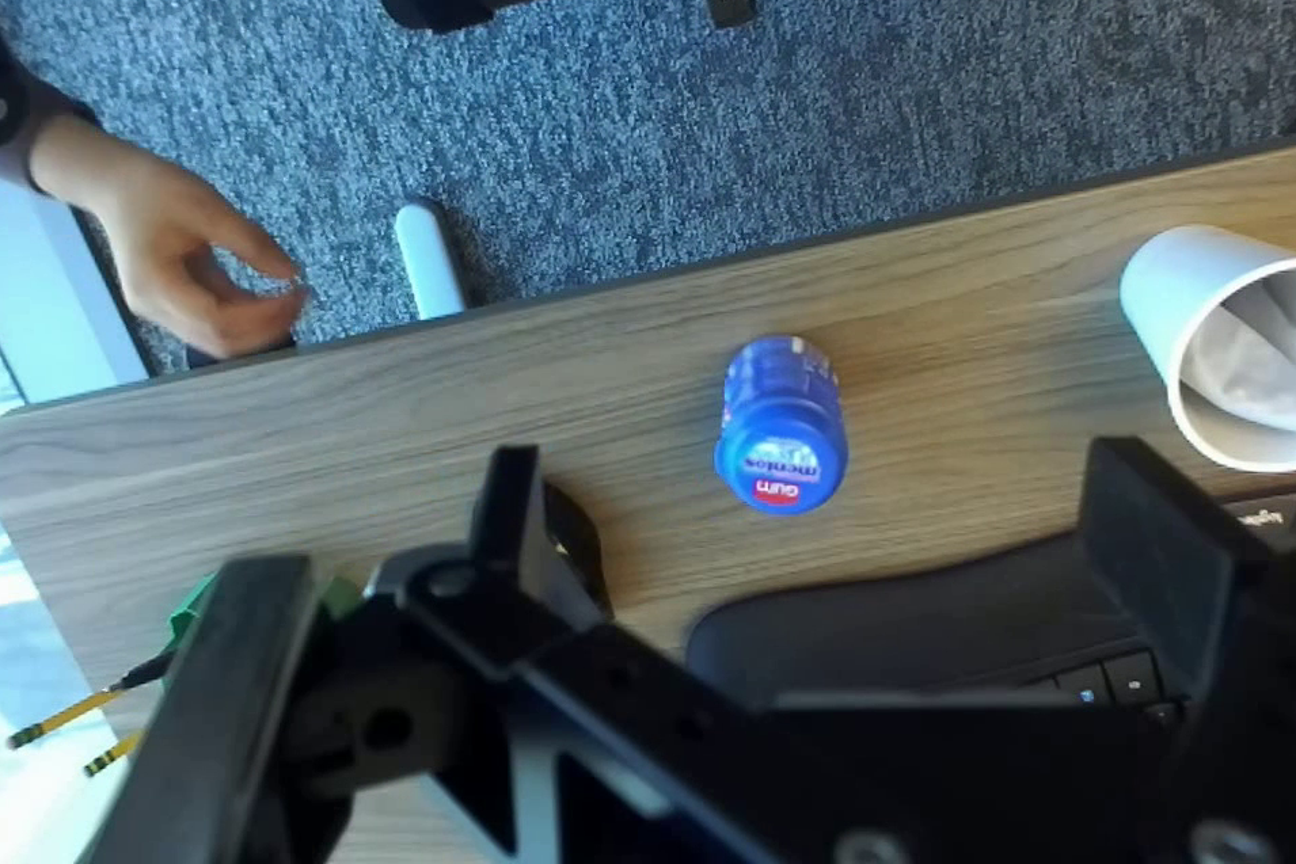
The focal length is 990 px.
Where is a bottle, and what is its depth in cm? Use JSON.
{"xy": [785, 445], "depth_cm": 42.6}
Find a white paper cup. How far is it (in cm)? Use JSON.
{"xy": [1196, 265], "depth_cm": 41.3}
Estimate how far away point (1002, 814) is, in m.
0.083
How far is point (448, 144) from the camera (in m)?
1.254
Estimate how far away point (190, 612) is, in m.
0.609
